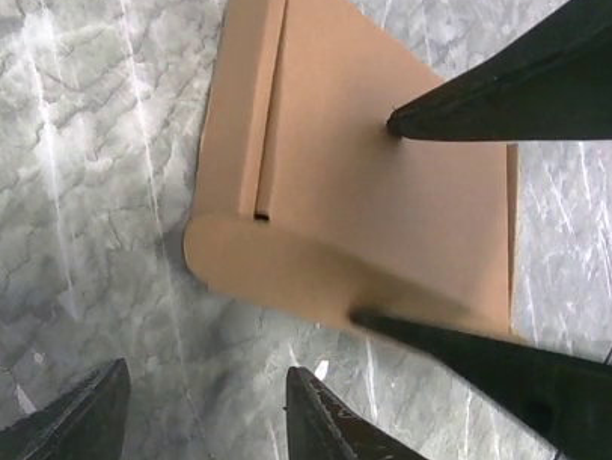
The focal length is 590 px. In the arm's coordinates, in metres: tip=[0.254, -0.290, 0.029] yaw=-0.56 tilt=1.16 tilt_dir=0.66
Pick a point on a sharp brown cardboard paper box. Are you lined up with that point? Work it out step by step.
Sharp brown cardboard paper box: at (324, 214)
Going straight down, the gripper lands at: (167, 380)
Gap right in the image ≈ 0.027 m
Gap up in the image ≈ 0.044 m
Image right, in the arm's axes = (cos(yaw), sin(yaw)) = (cos(-0.56), sin(-0.56)) = (0.847, -0.531)
Image up, in the arm's axes = (-sin(yaw), cos(yaw)) = (0.531, 0.847)
Move = gap right * image right + gap up * image up = 0.027 * (0.847, -0.531) + 0.044 * (0.531, 0.847) = (0.046, 0.023) m
Target = tip + move = (0.254, -0.290) + (0.046, 0.023) = (0.300, -0.267) m
Length of the move = sqrt(0.046^2 + 0.023^2) = 0.051 m
Lined up (within 0.02 m)? 0.051 >= 0.02, so no
